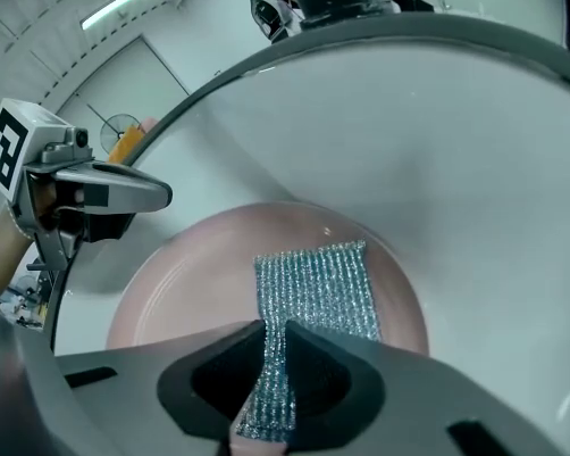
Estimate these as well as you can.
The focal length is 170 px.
**Say the depth of point (x=130, y=142).**
36.6 inches

**Camera distance of point (x=193, y=142)?**
8.2 inches

**From where the camera is, is point (x=195, y=112) the more distant one compared to point (x=231, y=84)?**
yes

**From where this photo was taken, how far away is point (x=220, y=108)?**
6.7 inches

**Point (x=154, y=167) is less than 5.6 inches from camera, true?**
no

**How far off is point (x=153, y=140) from whoever took this picture?**
7.8 inches

**Length of the straight line joining point (x=231, y=84) and point (x=154, y=167)?**
6.2 inches

